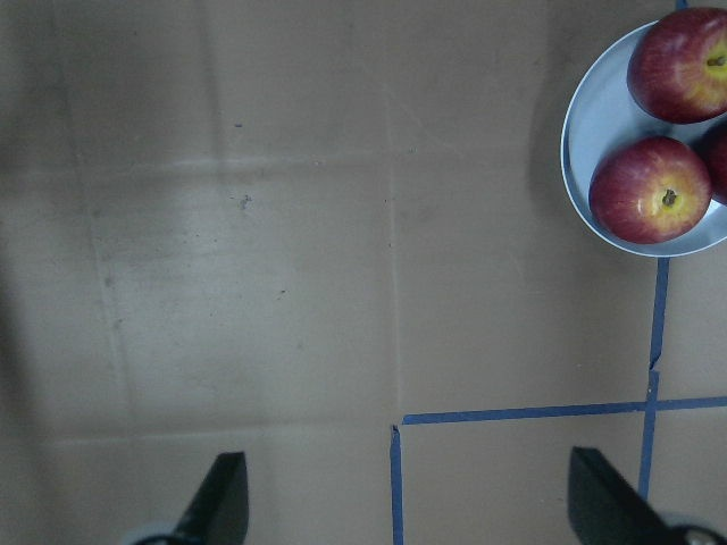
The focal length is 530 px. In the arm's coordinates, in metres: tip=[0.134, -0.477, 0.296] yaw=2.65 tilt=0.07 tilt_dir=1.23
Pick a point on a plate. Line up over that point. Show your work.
Plate: at (604, 119)
Where the gripper would land: (378, 282)
Error right in the picture ≈ 0.182 m
Error up in the picture ≈ 0.128 m
Picture right, in the arm's axes = (cos(yaw), sin(yaw)) = (cos(2.65), sin(2.65)) = (-0.882, 0.472)
Picture up, in the arm's axes = (-sin(yaw), cos(yaw)) = (-0.472, -0.882)
Move = error right × picture right + error up × picture up = 0.182 × (-0.882, 0.472) + 0.128 × (-0.472, -0.882) = (-0.221, -0.027) m
Goal = tip + move = (0.134, -0.477) + (-0.221, -0.027) = (-0.087, -0.504) m
Distance to move = √((-0.221)² + (-0.027)²) = 0.223 m
Lined up to begin with (within 0.02 m)? 0.223 ≥ 0.02, so no
